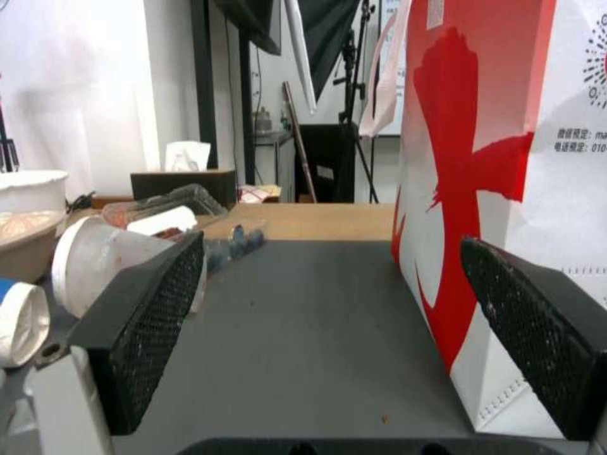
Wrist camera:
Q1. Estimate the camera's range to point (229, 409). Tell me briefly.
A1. About 24.5 centimeters.

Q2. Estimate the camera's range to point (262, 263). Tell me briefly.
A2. About 48.6 centimeters.

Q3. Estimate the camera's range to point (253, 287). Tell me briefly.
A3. About 42.2 centimeters.

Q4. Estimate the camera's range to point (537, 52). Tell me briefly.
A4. About 16.0 centimeters.

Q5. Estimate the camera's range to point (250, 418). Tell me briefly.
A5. About 23.8 centimeters.

